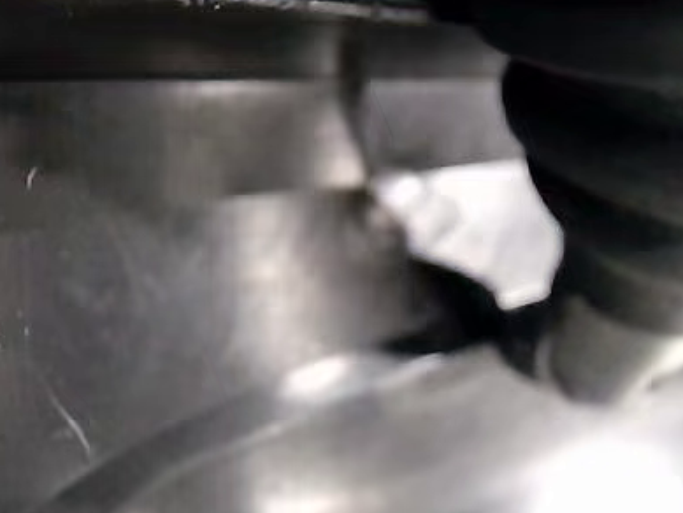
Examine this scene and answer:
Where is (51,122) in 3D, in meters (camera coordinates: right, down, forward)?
(-0.039, -0.018, 0.072)

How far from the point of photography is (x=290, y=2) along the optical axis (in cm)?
6.6

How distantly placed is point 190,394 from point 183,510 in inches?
0.90

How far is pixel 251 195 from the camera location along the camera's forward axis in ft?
0.28

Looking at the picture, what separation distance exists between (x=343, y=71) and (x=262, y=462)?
0.07 meters

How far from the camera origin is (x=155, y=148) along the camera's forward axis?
0.258ft

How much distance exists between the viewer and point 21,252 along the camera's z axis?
2.89 inches

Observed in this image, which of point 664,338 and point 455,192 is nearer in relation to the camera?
point 664,338

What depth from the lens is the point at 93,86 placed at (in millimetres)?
74

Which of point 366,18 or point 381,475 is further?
point 381,475

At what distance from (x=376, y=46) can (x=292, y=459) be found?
0.07 meters

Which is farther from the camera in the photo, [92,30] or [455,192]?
[455,192]

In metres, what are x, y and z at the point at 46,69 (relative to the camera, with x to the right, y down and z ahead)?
(-0.037, -0.024, 0.068)

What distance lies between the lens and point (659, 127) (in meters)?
0.06

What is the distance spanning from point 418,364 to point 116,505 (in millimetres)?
63

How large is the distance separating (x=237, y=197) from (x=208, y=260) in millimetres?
11

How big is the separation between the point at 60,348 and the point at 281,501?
52 mm

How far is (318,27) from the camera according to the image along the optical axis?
0.235 feet

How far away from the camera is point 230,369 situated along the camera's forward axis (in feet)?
0.30

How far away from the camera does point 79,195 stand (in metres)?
0.07

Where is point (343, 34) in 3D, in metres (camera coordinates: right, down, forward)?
(0.000, -0.030, 0.074)
